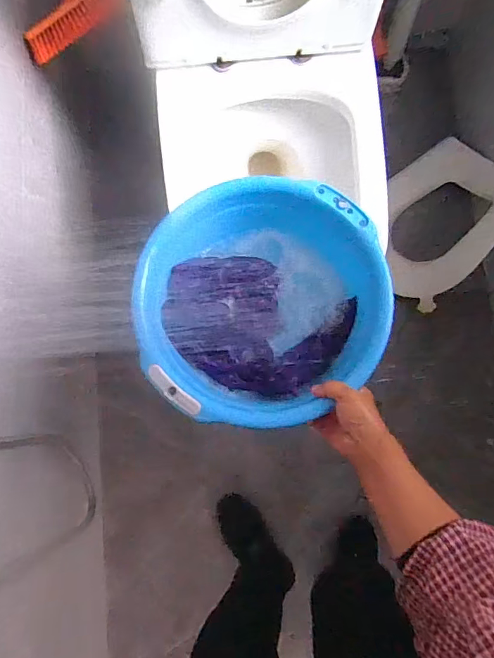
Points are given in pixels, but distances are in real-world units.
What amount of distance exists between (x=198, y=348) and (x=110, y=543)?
0.69m

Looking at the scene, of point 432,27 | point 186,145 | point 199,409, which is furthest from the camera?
point 432,27

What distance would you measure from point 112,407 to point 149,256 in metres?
0.63

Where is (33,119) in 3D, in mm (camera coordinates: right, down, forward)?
(-417, -408, 854)

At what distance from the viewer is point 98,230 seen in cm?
110.4

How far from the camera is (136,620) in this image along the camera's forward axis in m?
0.99

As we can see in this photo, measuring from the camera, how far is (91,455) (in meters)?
1.06

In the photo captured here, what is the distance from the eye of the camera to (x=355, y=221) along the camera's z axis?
0.56 metres

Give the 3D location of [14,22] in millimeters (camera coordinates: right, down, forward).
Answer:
(-423, -558, 795)

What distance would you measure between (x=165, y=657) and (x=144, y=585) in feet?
0.49

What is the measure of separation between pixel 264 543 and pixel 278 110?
0.93m

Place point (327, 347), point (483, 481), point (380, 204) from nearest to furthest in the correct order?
point (327, 347), point (380, 204), point (483, 481)

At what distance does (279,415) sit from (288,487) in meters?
0.67

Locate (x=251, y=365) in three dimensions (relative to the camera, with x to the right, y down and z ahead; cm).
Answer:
(0.7, 5.2, 63.3)

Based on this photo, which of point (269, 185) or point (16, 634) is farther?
point (16, 634)

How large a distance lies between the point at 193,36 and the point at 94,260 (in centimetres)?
56.6

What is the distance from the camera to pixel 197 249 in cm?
63.6

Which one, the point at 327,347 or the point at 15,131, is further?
the point at 15,131

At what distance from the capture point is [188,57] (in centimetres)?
74.7

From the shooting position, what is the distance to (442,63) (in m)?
1.01

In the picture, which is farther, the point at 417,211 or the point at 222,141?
the point at 417,211

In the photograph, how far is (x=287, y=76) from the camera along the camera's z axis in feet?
2.64

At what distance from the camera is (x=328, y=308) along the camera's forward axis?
644mm
